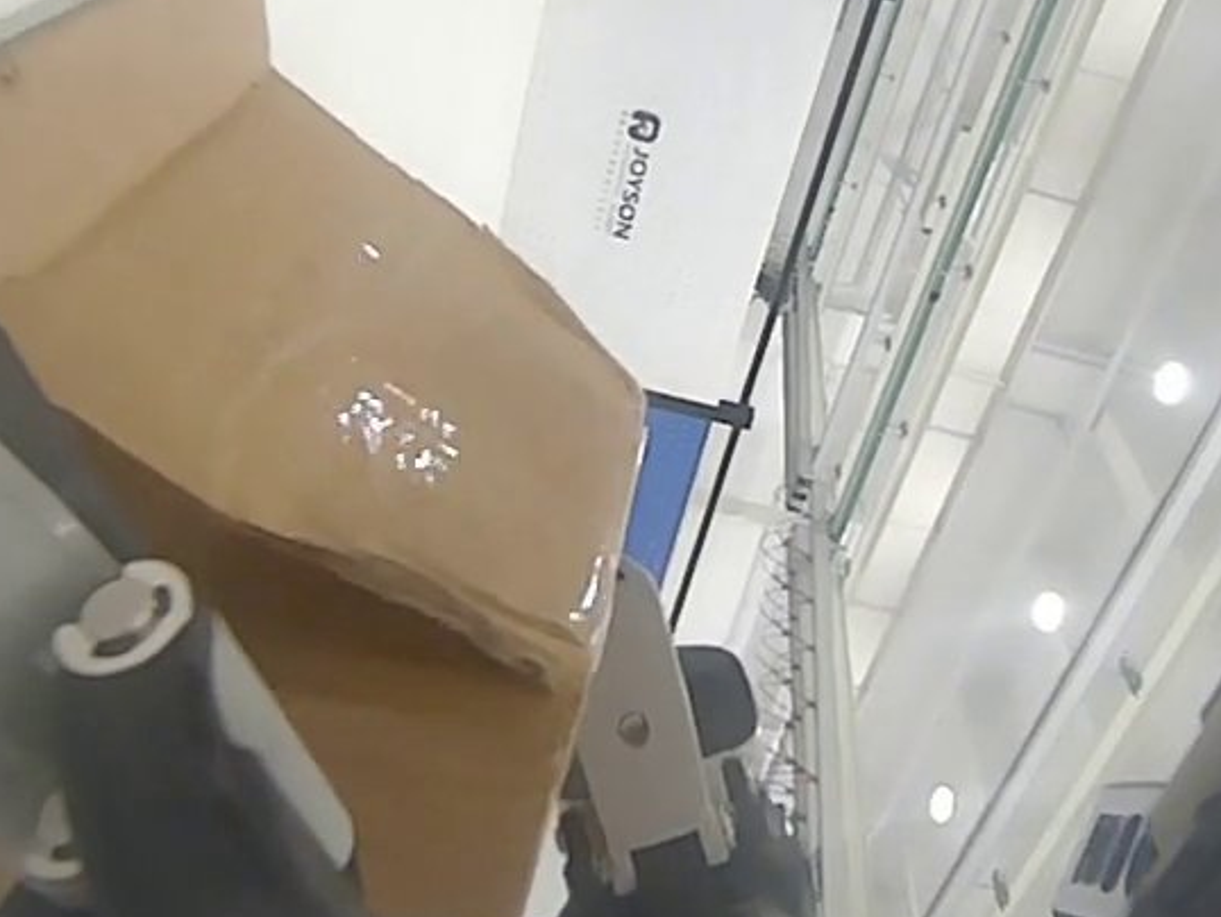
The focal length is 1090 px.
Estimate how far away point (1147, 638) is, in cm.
494.5
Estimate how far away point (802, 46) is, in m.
3.173
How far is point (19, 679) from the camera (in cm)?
8.1
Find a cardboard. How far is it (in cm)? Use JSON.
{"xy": [166, 205], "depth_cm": 13.6}
